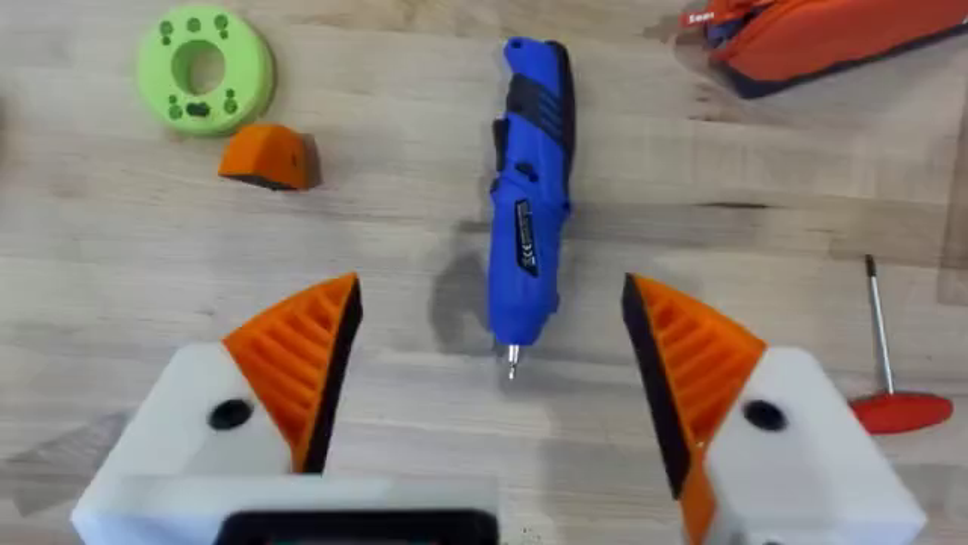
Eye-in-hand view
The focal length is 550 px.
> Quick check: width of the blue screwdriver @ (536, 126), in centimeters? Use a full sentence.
The blue screwdriver @ (536, 126) measures 5.1 cm across.
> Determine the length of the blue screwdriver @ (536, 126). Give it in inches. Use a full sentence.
Measured end to end, the blue screwdriver @ (536, 126) is approximately 7.8 in.
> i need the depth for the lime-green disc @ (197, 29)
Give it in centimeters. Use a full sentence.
The lime-green disc @ (197, 29) lies at roughly 38.2 cm from the camera.
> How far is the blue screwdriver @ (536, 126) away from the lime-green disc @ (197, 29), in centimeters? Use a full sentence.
The lime-green disc @ (197, 29) lies at a distance from the blue screwdriver @ (536, 126) of about 24.5 cm.
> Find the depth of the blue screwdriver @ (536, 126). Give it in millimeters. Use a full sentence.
The blue screwdriver @ (536, 126) is at a depth of 357 mm.
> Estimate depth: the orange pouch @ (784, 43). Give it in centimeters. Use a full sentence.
Seen from the camera, the orange pouch @ (784, 43) lies at a depth of 32.5 cm.
